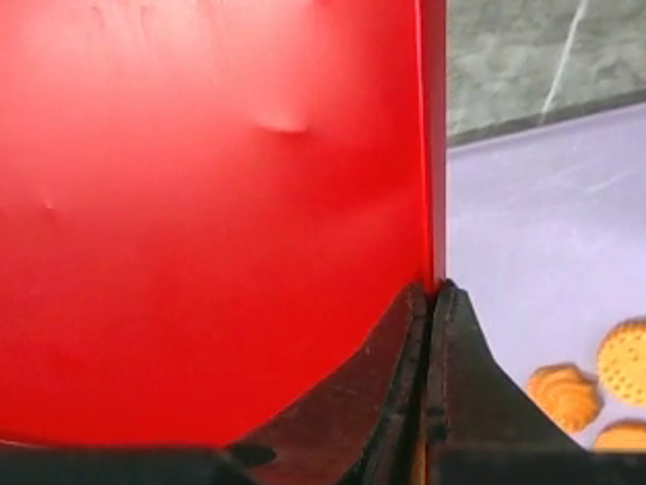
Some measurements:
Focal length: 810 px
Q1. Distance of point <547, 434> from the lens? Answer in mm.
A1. 81

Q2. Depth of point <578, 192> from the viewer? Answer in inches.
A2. 15.6

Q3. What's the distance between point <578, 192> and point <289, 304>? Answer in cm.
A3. 26.8

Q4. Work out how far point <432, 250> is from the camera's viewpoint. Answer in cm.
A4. 14.3

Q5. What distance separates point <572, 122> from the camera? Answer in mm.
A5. 385

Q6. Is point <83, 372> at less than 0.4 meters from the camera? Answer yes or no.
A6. yes

